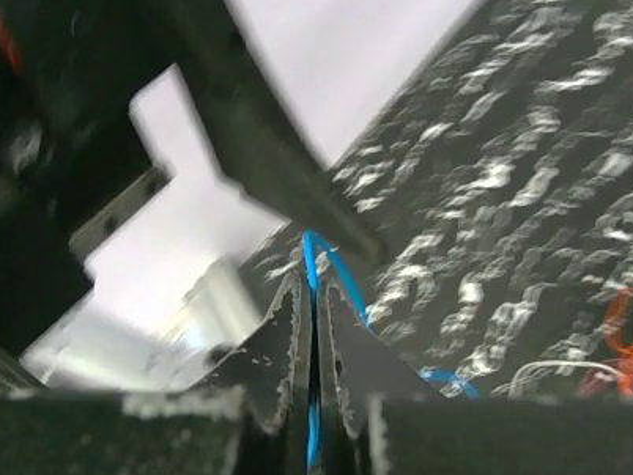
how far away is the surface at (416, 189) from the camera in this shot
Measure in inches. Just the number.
29.6

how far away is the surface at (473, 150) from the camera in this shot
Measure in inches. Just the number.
28.3

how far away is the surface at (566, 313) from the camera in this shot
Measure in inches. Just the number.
22.0

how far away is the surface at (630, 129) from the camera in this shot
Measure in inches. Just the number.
23.5

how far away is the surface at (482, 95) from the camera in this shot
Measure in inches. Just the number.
29.6

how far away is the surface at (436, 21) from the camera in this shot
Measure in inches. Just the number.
34.3

